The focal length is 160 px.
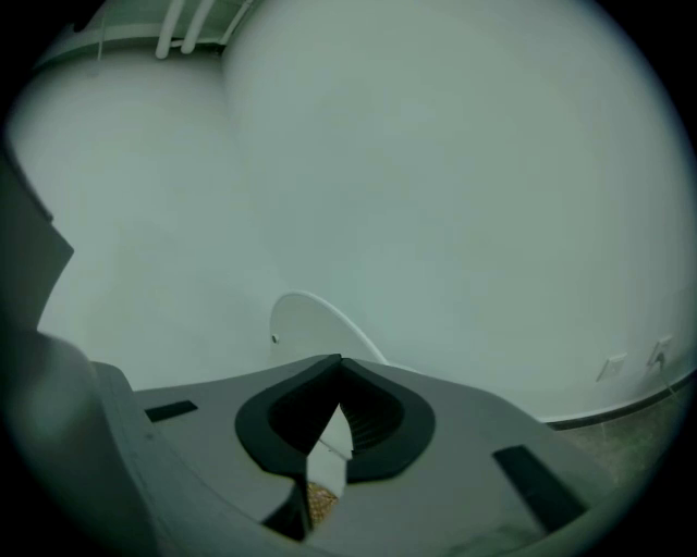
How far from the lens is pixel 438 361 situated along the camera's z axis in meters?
0.41

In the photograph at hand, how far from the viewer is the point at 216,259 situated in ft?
1.82

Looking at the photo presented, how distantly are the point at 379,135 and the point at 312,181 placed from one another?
0.751 feet

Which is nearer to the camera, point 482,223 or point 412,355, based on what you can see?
point 482,223

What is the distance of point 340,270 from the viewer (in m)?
0.50

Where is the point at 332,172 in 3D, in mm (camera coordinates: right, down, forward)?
(-36, -276, 380)

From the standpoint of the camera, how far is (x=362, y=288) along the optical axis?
0.48 m

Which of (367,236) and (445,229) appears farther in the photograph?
(367,236)

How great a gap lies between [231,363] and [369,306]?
600 mm

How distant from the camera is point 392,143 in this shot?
10.63 inches

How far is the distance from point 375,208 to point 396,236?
8.2 centimetres

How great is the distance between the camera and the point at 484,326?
29.9 cm

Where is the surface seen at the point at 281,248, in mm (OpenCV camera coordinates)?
(-270, -125, 646)

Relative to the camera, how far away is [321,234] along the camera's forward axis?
1.601 ft

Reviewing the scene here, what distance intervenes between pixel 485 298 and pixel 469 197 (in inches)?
8.06

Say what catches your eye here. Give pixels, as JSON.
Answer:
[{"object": "lid", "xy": [309, 321]}]

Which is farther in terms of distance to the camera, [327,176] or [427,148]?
[327,176]

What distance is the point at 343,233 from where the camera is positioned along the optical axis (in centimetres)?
43.9
